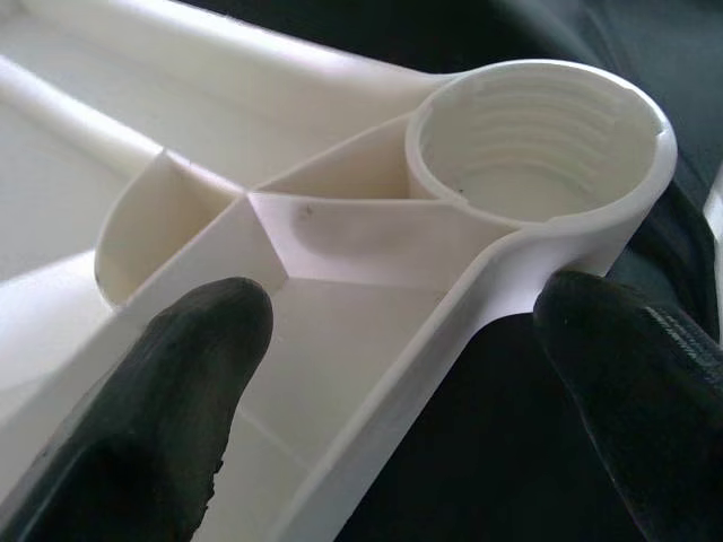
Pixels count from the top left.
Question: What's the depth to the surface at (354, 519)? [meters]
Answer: 0.100m

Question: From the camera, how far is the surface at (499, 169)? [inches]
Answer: 5.5in

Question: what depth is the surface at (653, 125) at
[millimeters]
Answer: 119mm

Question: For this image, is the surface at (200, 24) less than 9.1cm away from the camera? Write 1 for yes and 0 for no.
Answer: 0

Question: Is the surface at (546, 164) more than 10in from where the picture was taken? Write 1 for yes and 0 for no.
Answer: 0

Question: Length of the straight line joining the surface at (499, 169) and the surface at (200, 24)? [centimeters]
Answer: 15.9cm

